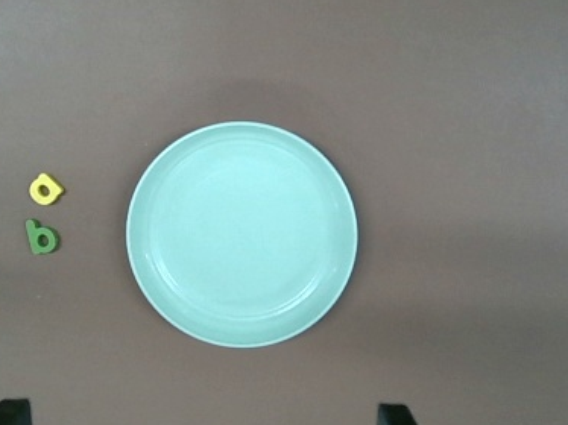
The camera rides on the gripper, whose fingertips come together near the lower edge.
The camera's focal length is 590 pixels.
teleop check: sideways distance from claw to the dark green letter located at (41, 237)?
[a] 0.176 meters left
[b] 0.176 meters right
a
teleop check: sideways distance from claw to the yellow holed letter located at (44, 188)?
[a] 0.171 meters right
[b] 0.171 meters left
b
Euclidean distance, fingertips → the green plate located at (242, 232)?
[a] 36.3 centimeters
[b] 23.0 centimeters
a
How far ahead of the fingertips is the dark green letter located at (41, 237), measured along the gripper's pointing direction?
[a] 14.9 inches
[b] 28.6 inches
a
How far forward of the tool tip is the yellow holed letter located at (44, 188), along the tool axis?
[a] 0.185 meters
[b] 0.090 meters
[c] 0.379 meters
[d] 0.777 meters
c
